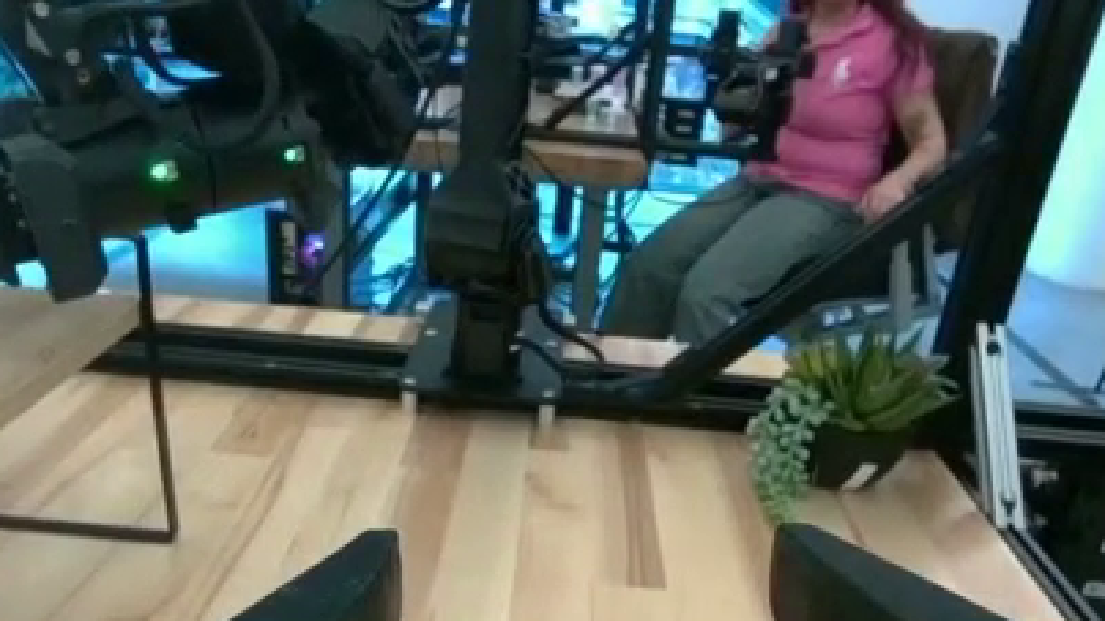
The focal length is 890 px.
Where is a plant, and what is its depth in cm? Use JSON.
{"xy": [868, 389], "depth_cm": 58.5}
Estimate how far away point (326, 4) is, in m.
0.454
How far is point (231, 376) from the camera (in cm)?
72.3
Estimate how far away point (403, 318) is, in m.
0.876
